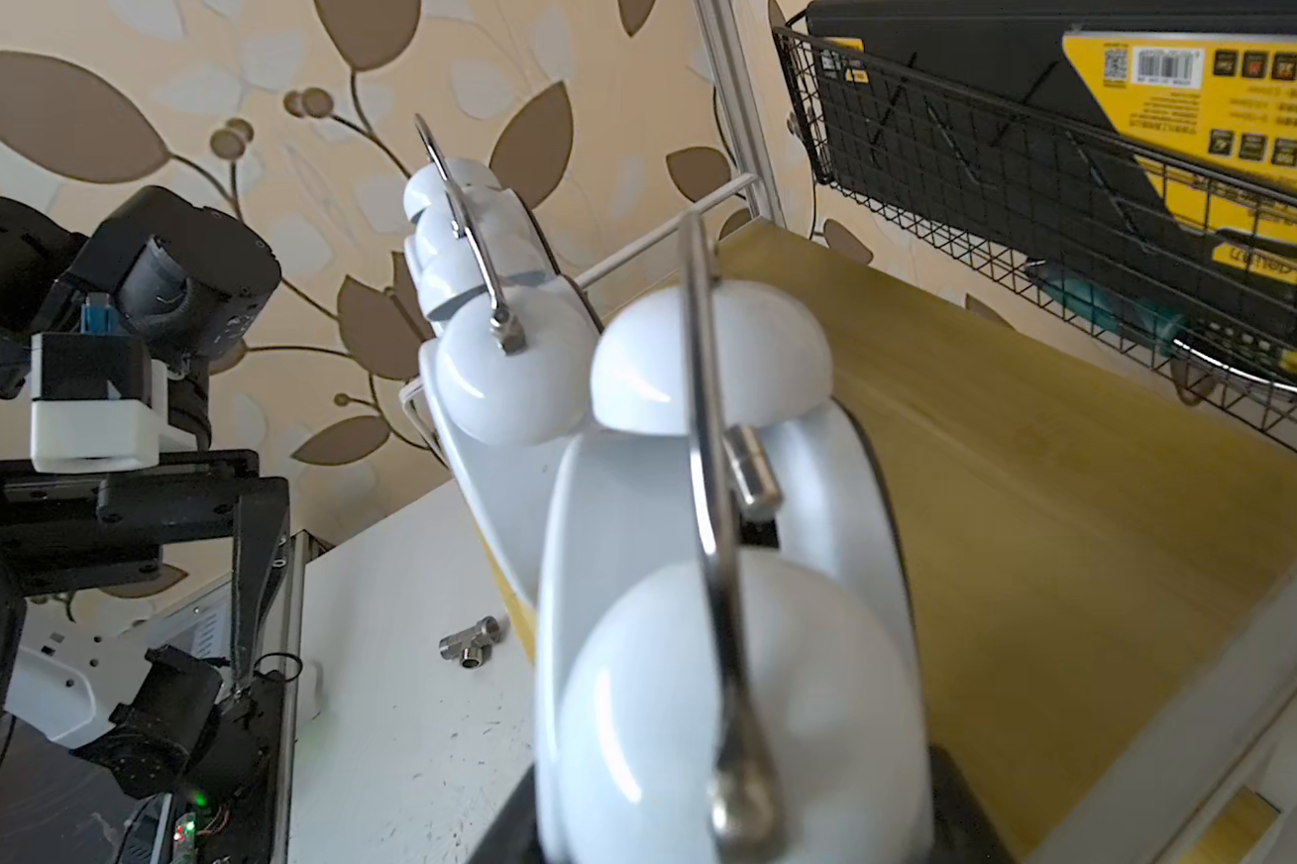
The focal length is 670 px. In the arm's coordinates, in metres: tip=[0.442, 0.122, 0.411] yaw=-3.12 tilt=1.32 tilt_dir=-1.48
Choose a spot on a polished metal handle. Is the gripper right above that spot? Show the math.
Polished metal handle: at (508, 331)
Going straight down, the gripper lands at: (730, 800)
Gap right in the picture ≈ -0.044 m
Gap up in the picture ≈ 0.087 m
Picture right, in the arm's axes = (cos(yaw), sin(yaw)) = (cos(-3.12), sin(-3.12)) = (-1.000, -0.022)
Picture up, in the arm's axes = (-sin(yaw), cos(yaw)) = (0.022, -1.000)
Move = gap right * picture right + gap up * picture up = -0.044 * (-1.000, -0.022) + 0.087 * (0.022, -1.000) = (0.046, -0.086) m
New position = tip + move = (0.442, 0.122) + (0.046, -0.086) = (0.488, 0.036) m
Distance to move = sqrt(0.046^2 + (-0.086)^2) = 0.098 m
Lined up (within 0.02 m)? 0.098 >= 0.02, so no
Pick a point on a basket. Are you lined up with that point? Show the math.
Basket: at (1037, 174)
Going straight down, the gripper lands at: (730, 800)
Gap right in the picture ≈ 0.108 m
Gap up in the picture ≈ 0.204 m
Picture right, in the arm's axes = (cos(yaw), sin(yaw)) = (cos(-3.12), sin(-3.12)) = (-1.000, -0.022)
Picture up, in the arm's axes = (-sin(yaw), cos(yaw)) = (0.022, -1.000)
Move = gap right * picture right + gap up * picture up = 0.108 * (-1.000, -0.022) + 0.204 * (0.022, -1.000) = (-0.104, -0.206) m
New position = tip + move = (0.442, 0.122) + (-0.104, -0.206) = (0.338, -0.084) m
Distance to move = sqrt((-0.104)^2 + (-0.206)^2) = 0.231 m
Lined up (within 0.02 m)? 0.231 >= 0.02, so no
